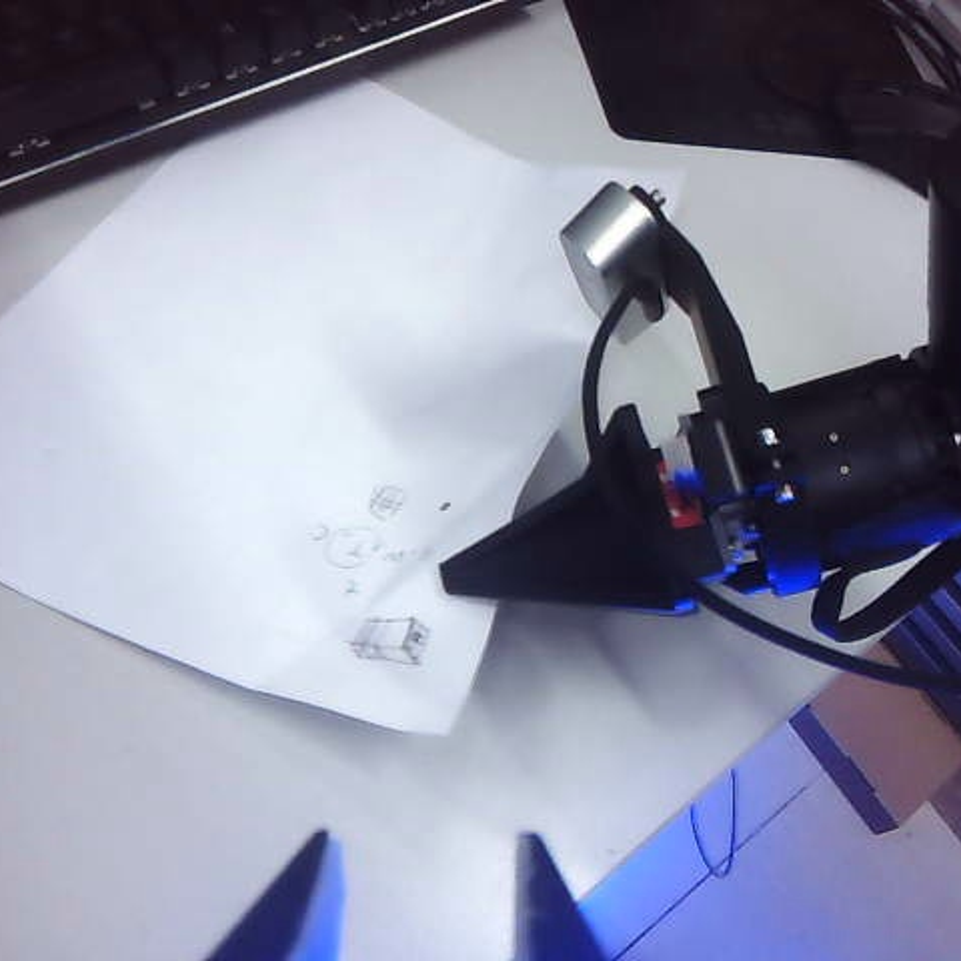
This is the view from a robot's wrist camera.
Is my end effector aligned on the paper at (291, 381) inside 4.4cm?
Nope
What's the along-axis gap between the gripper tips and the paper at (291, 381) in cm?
About 25.4cm
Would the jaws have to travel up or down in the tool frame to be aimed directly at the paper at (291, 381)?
Down
